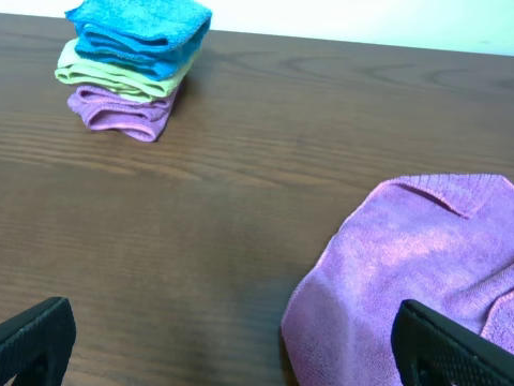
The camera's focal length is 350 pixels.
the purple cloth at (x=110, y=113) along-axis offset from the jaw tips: 28.0 cm
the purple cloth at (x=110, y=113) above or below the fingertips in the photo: above
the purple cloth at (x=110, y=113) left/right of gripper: left
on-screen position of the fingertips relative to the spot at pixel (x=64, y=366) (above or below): above
